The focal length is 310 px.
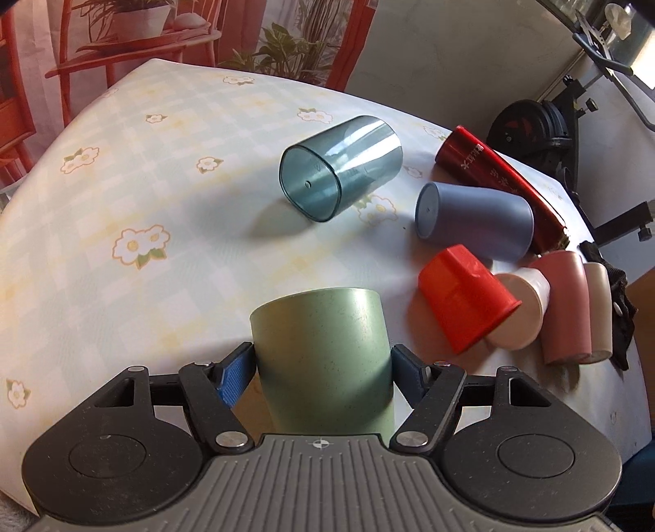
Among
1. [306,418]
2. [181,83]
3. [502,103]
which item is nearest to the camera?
[306,418]

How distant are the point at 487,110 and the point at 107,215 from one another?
1.730 metres

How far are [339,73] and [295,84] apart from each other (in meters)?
0.710

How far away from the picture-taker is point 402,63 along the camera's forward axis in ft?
3.662

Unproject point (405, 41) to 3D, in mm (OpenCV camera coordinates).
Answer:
(363, -1023, 1018)

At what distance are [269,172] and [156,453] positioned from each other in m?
0.246

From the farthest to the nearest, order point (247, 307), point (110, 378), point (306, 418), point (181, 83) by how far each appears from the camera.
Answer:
point (181, 83) → point (247, 307) → point (110, 378) → point (306, 418)

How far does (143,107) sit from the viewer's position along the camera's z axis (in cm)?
26.7

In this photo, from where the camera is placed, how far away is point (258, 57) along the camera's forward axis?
2.355 feet

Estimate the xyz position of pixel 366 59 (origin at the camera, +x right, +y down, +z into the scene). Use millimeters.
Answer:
(195, -962, 1110)

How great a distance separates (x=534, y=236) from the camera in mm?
297

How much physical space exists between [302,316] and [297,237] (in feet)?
0.400

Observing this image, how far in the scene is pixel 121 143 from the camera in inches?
8.93

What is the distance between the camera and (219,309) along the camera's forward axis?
0.181 meters

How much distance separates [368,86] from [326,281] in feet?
4.509

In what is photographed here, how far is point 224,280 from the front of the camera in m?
0.192

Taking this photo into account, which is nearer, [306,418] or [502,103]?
[306,418]

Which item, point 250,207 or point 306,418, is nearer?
point 306,418

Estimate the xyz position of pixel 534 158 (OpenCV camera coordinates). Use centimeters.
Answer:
(92.8, -50.6, 102.7)

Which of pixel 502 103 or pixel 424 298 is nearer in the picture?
pixel 424 298

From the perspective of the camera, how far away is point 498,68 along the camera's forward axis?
1059 millimetres

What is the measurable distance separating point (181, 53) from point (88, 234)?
0.697 metres

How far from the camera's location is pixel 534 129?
3.307ft
